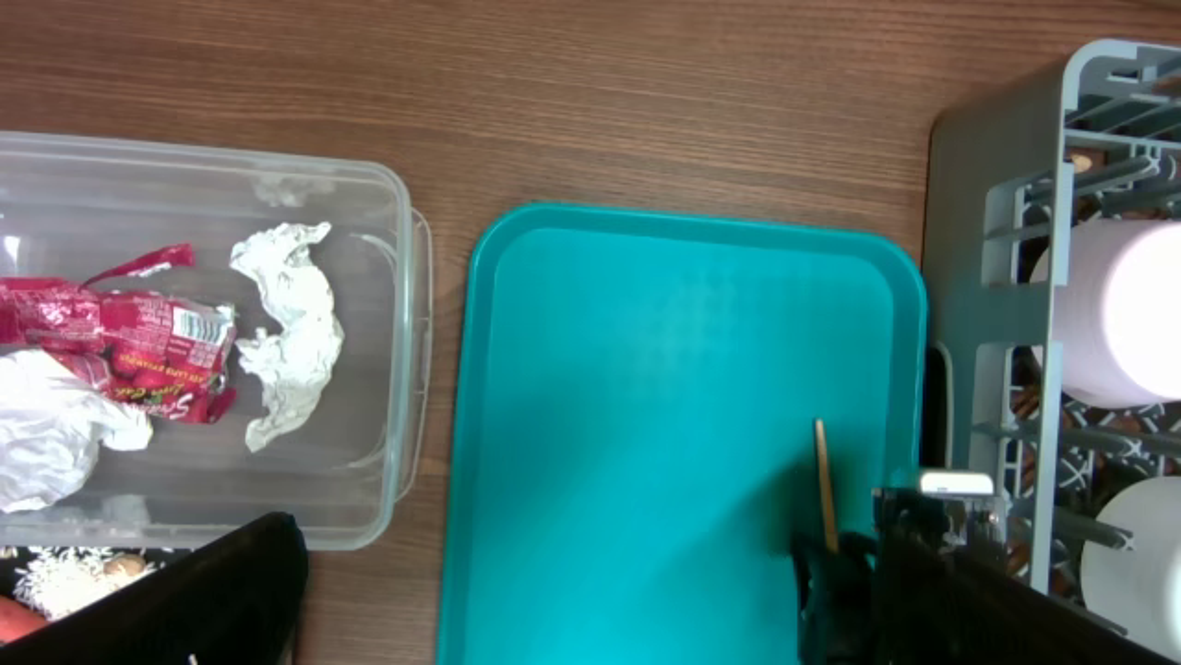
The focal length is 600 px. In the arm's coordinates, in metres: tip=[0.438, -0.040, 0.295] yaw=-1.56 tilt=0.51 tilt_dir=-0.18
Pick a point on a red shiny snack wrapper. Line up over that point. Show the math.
Red shiny snack wrapper: at (141, 342)
Spot straight below the gripper: (543, 406)
Offset right in the image ≈ -0.236 m
Offset up in the image ≈ 0.038 m
Image right, in the arm's axes = (cos(yaw), sin(yaw)) = (cos(-1.56), sin(-1.56)) = (0.011, -1.000)
Image up, in the arm's axes = (-sin(yaw), cos(yaw)) = (1.000, 0.011)
Move = offset right * image right + offset up * image up = -0.236 * (0.011, -1.000) + 0.038 * (1.000, 0.011) = (0.035, 0.236) m
Target = tip + move = (0.438, -0.040) + (0.035, 0.236) = (0.473, 0.196) m
Distance to move = sqrt(0.035^2 + 0.236^2) = 0.239 m
Lined up to begin with (within 0.02 m)? 0.239 >= 0.02, so no
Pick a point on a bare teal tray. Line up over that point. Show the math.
Bare teal tray: at (674, 333)
Spot straight below the gripper: (543, 406)
Offset right in the image ≈ 0.087 m
Offset up in the image ≈ 0.049 m
Image right, in the arm's axes = (cos(yaw), sin(yaw)) = (cos(-1.56), sin(-1.56)) = (0.011, -1.000)
Image up, in the arm's axes = (-sin(yaw), cos(yaw)) = (1.000, 0.011)
Move = offset right * image right + offset up * image up = 0.087 * (0.011, -1.000) + 0.049 * (1.000, 0.011) = (0.050, -0.086) m
Target = tip + move = (0.438, -0.040) + (0.050, -0.086) = (0.488, -0.126) m
Distance to move = sqrt(0.050^2 + (-0.086)^2) = 0.099 m
Lined up to begin with (within 0.02 m)? 0.099 >= 0.02, so no
